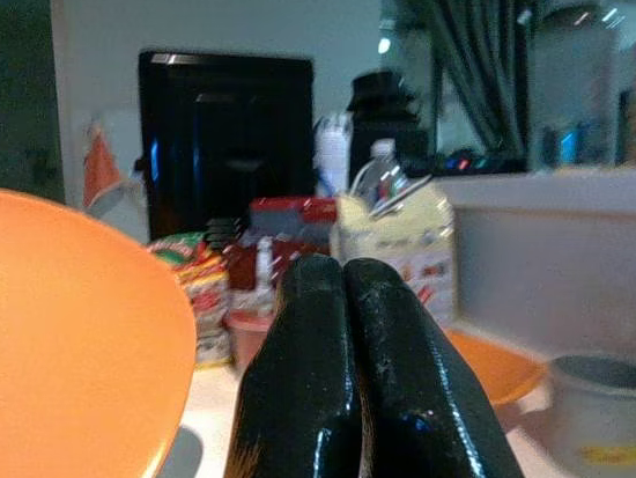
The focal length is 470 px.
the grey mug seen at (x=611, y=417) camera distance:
0.351 m
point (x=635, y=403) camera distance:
0.345 m
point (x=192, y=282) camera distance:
0.597 m
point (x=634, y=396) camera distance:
0.345 m
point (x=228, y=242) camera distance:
0.717 m
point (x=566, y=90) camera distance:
0.602 m
